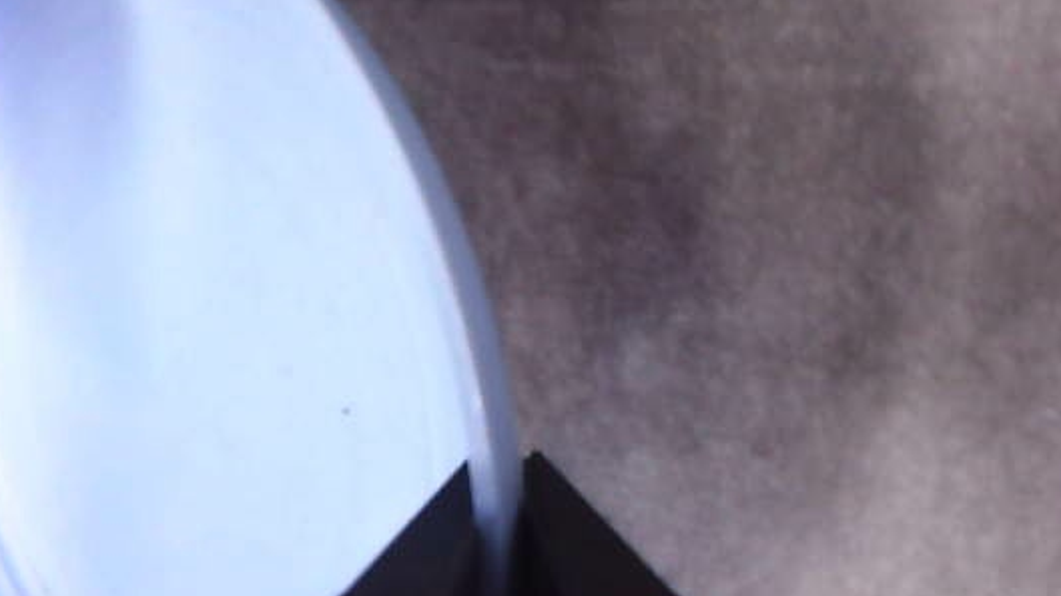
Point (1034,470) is 0 millimetres above the table.
